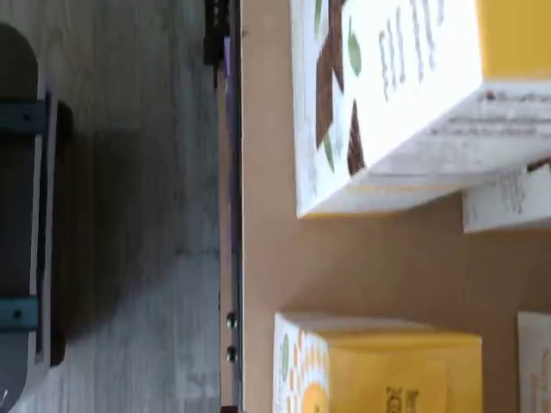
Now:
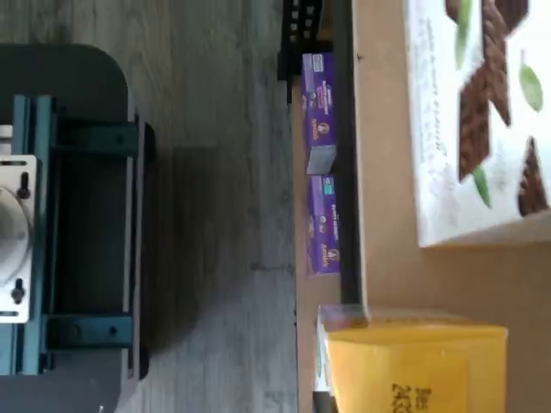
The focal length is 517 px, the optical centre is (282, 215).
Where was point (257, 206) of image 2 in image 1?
[182, 190]
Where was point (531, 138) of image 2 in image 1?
[354, 102]
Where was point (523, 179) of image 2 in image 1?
[351, 142]
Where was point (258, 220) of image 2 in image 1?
[183, 205]
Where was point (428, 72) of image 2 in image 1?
[300, 45]
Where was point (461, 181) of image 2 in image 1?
[317, 148]
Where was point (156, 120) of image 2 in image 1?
[75, 101]
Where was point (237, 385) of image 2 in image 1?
[159, 369]
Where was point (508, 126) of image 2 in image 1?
[342, 91]
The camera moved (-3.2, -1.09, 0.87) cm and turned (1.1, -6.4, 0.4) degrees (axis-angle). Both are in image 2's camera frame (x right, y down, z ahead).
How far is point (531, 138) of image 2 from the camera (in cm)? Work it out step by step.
In image 1: (354, 102)
Lens distortion: small
With the camera's turn undone = (354, 102) rotated by (-1.1, 6.4, -0.4) degrees = (413, 109)
Shift in x = 413 − 531 = -118 px
Pixels from centre = 413 − 282 = 131 px
Depth = (focal length × move right − pixels from centre × move ahead) ÷ shift = (517 × (-3.2) − 131 × 0.87) ÷ (-118) = (-1654.4 − 113.97) ÷ (-118) = -1768.37 ÷ (-118) = 15.0 cm
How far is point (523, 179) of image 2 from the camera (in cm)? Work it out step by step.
In image 1: (351, 142)
Lens distortion: small
With the camera's turn undone = (351, 142) rotated by (-1.1, 6.4, -0.4) degrees = (410, 150)
Shift in x = 410 − 523 = -113 px
Pixels from centre = 410 − 282 = 128 px
Depth = (focal length × move right − pixels from centre × move ahead) ÷ shift = (517 × (-3.2) − 128 × 0.87) ÷ (-113) = (-1654.4 − 111.36) ÷ (-113) = -1765.76 ÷ (-113) = 15.6 cm
